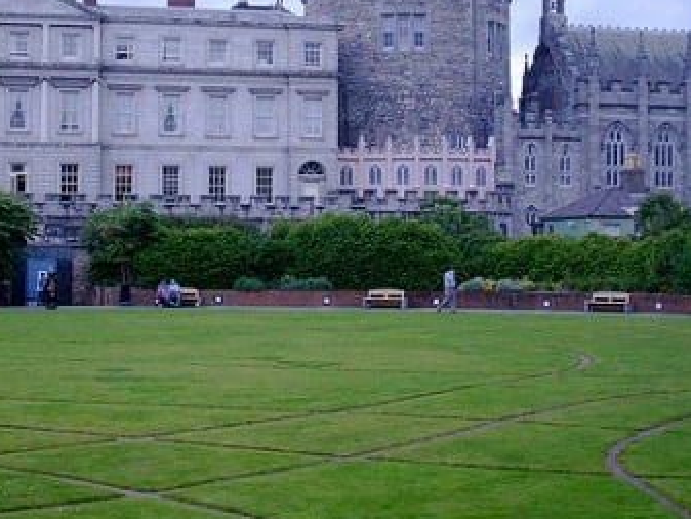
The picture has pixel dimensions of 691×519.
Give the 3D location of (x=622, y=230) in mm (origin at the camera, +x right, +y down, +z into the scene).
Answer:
(13517, -1415, 72471)

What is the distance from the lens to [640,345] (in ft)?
105

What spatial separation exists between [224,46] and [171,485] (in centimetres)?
6477

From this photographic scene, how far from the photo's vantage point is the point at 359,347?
31.4 metres

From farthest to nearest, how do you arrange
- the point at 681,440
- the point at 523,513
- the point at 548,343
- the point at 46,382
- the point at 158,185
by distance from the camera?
the point at 158,185, the point at 548,343, the point at 46,382, the point at 681,440, the point at 523,513

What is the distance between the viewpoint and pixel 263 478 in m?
15.2

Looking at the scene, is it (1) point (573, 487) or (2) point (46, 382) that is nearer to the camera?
(1) point (573, 487)

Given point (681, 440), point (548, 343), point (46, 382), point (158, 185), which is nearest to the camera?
point (681, 440)

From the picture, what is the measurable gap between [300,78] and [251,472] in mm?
64441

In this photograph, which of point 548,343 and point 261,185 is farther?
point 261,185

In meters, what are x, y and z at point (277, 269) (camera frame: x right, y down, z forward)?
(-2.73, 0.41, 59.20)

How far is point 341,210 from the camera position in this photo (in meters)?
66.7

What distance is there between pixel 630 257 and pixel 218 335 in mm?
24637

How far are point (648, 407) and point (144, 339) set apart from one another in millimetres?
15280

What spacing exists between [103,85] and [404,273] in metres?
25.3

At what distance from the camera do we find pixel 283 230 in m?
60.0

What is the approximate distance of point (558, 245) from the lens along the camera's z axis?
57.3m

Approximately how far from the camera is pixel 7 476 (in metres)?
15.1

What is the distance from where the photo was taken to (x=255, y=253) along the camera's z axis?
58.5 metres

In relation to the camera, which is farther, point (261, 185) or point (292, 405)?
point (261, 185)

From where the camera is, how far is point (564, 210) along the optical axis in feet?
253

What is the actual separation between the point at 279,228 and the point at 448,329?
904 inches

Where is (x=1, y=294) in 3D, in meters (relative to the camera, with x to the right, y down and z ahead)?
(-12.91, 1.31, 54.66)
